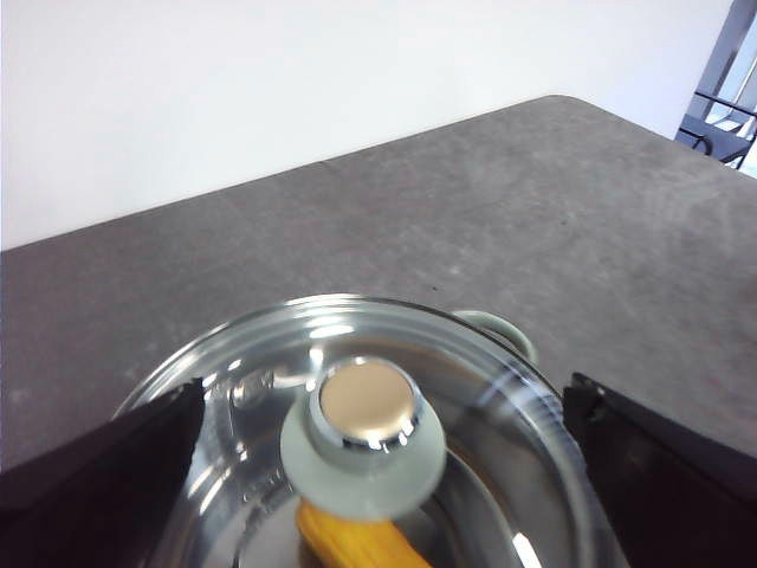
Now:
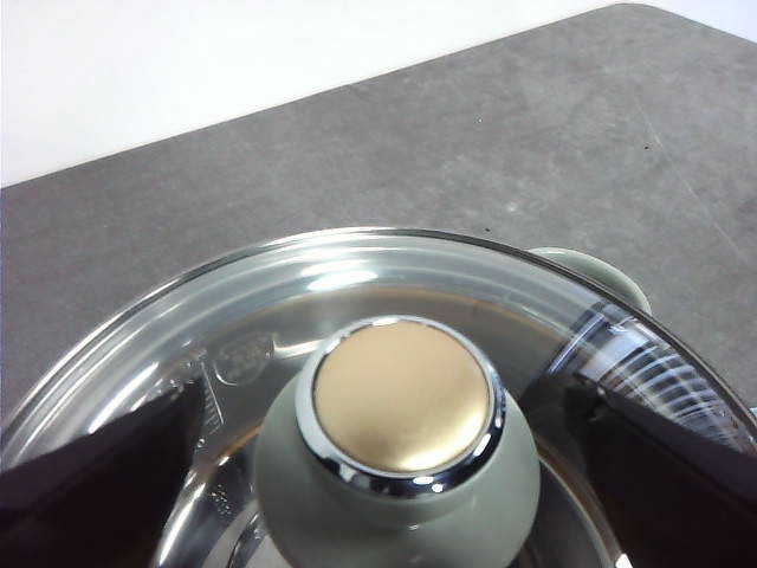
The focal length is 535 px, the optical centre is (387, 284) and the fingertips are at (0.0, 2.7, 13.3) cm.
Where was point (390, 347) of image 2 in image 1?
[363, 376]
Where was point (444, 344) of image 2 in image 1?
[392, 375]
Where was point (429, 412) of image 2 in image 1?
[382, 410]
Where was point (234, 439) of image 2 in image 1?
[248, 444]
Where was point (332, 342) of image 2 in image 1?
[329, 372]
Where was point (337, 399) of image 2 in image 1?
[333, 402]
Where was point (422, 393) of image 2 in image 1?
[380, 402]
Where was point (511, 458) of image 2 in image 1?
[426, 441]
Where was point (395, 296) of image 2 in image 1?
[365, 344]
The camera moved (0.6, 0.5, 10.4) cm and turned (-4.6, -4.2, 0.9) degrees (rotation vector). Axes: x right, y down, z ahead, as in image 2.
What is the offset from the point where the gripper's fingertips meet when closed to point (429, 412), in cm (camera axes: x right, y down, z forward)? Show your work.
Match in image 1: (382, 410)
Lens distortion: small
Without the rotation = (382, 410) rotated by (4.6, 4.2, -0.9) degrees = (423, 365)
Parallax in y = 365 - 412 = -47 px
Pixels from centre = 365 - 284 = 81 px
Depth = (focal length × move down - pixels from centre × move ahead) / parallax = (535 × 0.5 - 81 × 10.4) / (-47) = (267.5 - 842.4) / (-47) = -574.9 / (-47) = 12.2 cm
Right of the camera = (x - centre x) × depth / focal length = (429 - 387) × 12.2 / 535 = 1.0 cm
Down from the camera = (y - centre y) × depth / focal length = (412 - 284) × 12.2 / 535 = 2.9 cm
Offset = (right, down, depth) - fingertips = (1.0, 2.9, 12.2) - (0.0, 2.7, 13.3) = (1.0, 0.2, -1.1) cm
Between the fingers? yes
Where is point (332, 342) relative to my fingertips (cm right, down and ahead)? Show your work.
Match in image 1: (329, 372)
Lens distortion: small
Without the rotation = (329, 372) rotated by (4.6, 4.2, -0.9) degrees = (370, 329)
Parallax in x = 370 - 332 = 38 px
Pixels from centre = 370 - 387 = -17 px
Depth = (focal length × move right - pixels from centre × move ahead) / parallax = (535 × 0.6 - (-17) × 10.4) / 38 = (321 - (-176.8)) / 38 = 497.8 / 38 = 13.1 cm
Right of the camera = (x - centre x) × depth / focal length = (332 - 387) × 13.1 / 535 = -1.3 cm
Down from the camera = (y - centre y) × depth / focal length = (342 - 284) × 13.1 / 535 = 1.4 cm
Offset = (right, down, depth) - fingertips = (-1.3, 1.4, 13.1) - (0.0, 2.7, 13.3) = (-1.3, -1.3, -0.2) cm
Between the fingers? maybe
